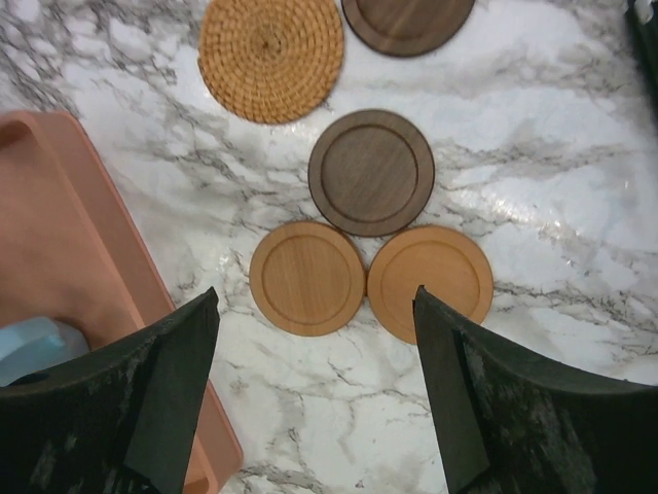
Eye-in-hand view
**Question:** Determine the physical width of the dark brown coaster located at (371, 165).
A: 76.9 cm
B: 37.4 cm
C: 8.9 cm
D: 18.2 cm
**Answer:** C: 8.9 cm

**Question:** The dark brown coaster located at (371, 165) to the woven tan coaster located at (270, 54), how far?
A: 10.7 cm
B: 7.0 cm
C: 16.4 cm
D: 25.3 cm
**Answer:** A: 10.7 cm

